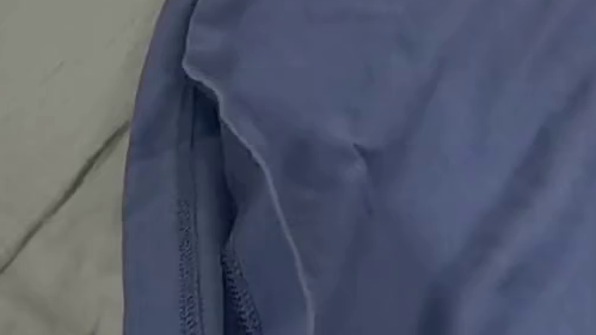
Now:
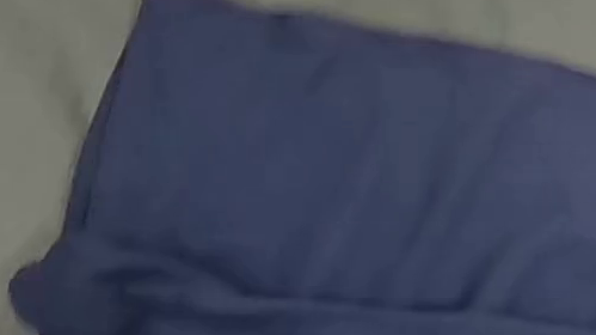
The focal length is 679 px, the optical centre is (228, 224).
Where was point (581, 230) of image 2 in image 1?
out of view
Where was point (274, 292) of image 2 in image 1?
[392, 53]
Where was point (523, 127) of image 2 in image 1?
out of view
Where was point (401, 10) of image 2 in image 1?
out of view
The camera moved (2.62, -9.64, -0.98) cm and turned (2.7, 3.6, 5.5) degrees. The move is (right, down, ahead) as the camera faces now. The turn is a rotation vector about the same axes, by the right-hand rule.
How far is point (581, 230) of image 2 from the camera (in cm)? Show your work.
Match in image 1: out of view, so can't triangulate
Depth ≈ 34.8 cm
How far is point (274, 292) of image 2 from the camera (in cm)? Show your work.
Match in image 1: (392, 53)
Lens distortion: too large to triangulate
Depth ≈ 30.0 cm
